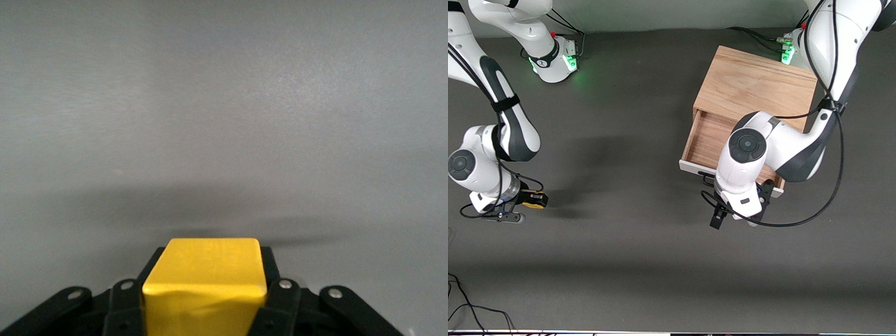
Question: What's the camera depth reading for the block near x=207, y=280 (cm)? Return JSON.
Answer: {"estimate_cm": 10.6}

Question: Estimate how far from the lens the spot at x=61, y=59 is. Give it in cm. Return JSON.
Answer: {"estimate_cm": 20.8}

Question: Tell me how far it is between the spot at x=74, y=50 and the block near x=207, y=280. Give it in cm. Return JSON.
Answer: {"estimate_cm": 20.0}

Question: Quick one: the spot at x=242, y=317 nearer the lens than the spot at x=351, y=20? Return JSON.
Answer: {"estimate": true}

